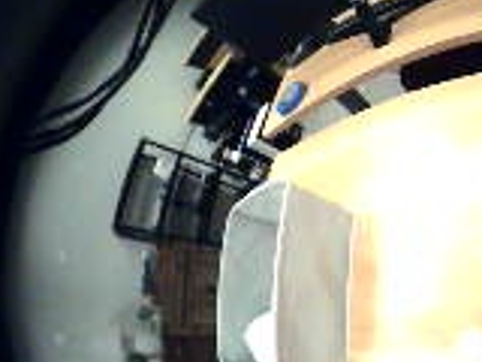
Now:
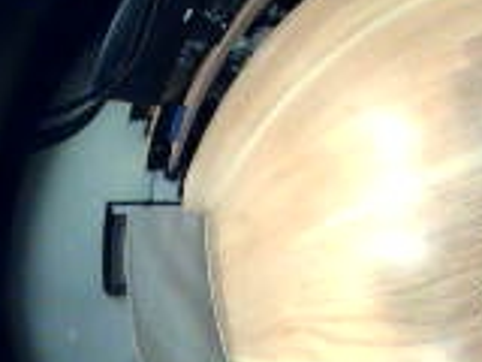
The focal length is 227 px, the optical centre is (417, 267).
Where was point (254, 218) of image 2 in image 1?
[466, 256]
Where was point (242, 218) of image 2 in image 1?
[443, 248]
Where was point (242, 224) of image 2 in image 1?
[442, 253]
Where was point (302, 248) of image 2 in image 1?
out of view
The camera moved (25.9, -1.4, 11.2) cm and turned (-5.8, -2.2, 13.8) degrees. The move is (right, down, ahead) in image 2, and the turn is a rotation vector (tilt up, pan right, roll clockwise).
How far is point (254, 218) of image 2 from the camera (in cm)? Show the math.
In image 1: (466, 256)
Lens distortion: too large to triangulate
Depth by eye ≈ 21.9 cm
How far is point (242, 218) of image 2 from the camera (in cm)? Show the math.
In image 1: (443, 248)
Lens distortion: too large to triangulate
Depth by eye ≈ 23.6 cm
